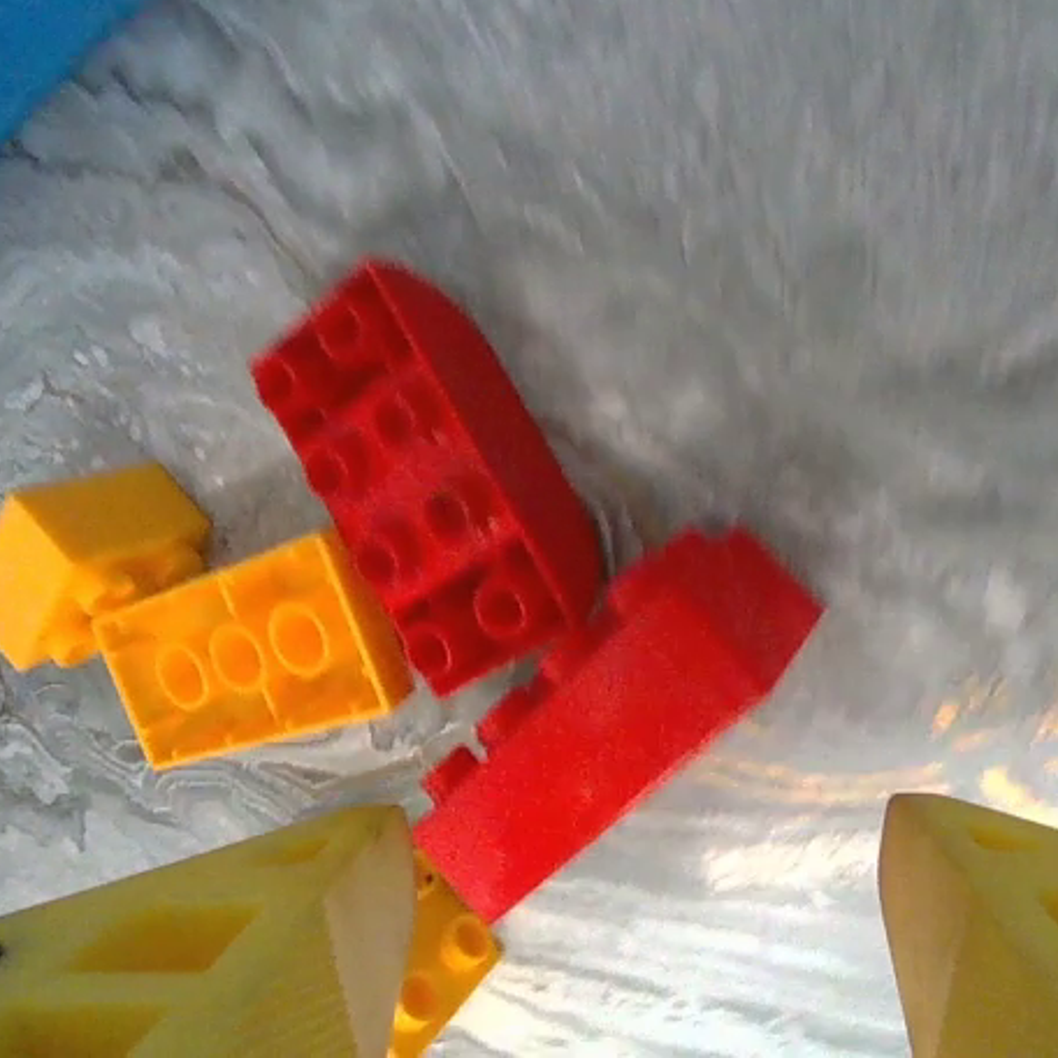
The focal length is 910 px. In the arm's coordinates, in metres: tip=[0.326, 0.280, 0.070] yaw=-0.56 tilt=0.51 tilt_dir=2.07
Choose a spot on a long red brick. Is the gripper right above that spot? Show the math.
Long red brick: pixel (636, 683)
Going straight down, the gripper lands at: (728, 751)
Gap right in the image ≈ -0.011 m
Gap up in the image ≈ 0.007 m
Image right, in the arm's axes = (cos(yaw), sin(yaw)) = (cos(-0.56), sin(-0.56)) = (0.847, -0.531)
Image up, in the arm's axes = (-sin(yaw), cos(yaw)) = (0.531, 0.847)
Move = gap right × image right + gap up × image up = -0.011 × (0.847, -0.531) + 0.007 × (0.531, 0.847) = (-0.006, 0.012) m
New position = tip + move = (0.326, 0.280) + (-0.006, 0.012) = (0.320, 0.292) m
Distance to move = √((-0.006)² + 0.012²) = 0.013 m
Lined up (within 0.02 m)? 0.013 < 0.02, so yes
